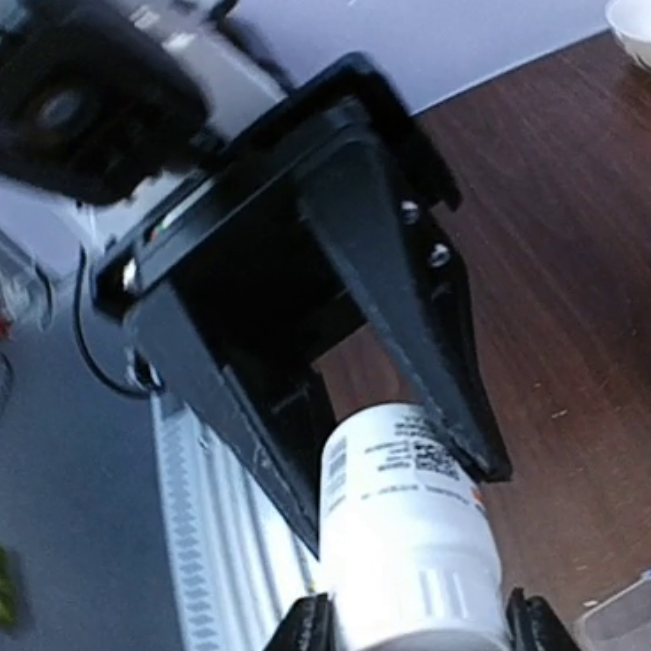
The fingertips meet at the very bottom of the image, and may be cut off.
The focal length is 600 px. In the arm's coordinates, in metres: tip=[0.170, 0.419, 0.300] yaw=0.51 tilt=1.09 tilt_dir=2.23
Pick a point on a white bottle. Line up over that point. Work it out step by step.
White bottle: pixel (409, 551)
Spot straight below the gripper: (421, 623)
Error right in the image ≈ 0.002 m
Error up in the image ≈ 0.010 m
Image right, in the arm's axes = (cos(yaw), sin(yaw)) = (cos(0.51), sin(0.51)) = (0.873, 0.488)
Image up, in the arm's axes = (-sin(yaw), cos(yaw)) = (-0.488, 0.873)
Move = error right × image right + error up × image up = 0.002 × (0.873, 0.488) + 0.010 × (-0.488, 0.873) = (-0.003, 0.010) m
New position = tip + move = (0.170, 0.419) + (-0.003, 0.010) = (0.167, 0.429) m
Length of the move = √((-0.003)² + 0.010²) = 0.010 m
Lined up before moving (within 0.02 m)? 0.010 < 0.02, so yes
